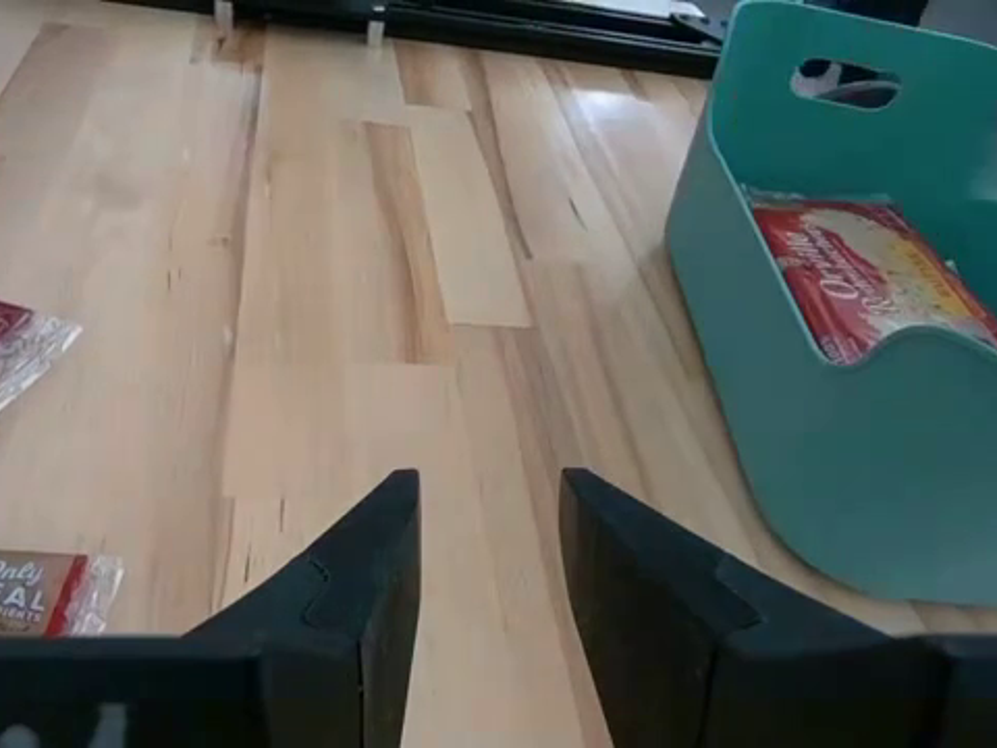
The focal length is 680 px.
The red popcorn bag seen at column 871, row 275 lies ahead of the gripper tips, along the gripper axis, by 21.1cm.
From the hand's current position, the red popcorn bag seen at column 871, row 275 is to the right.
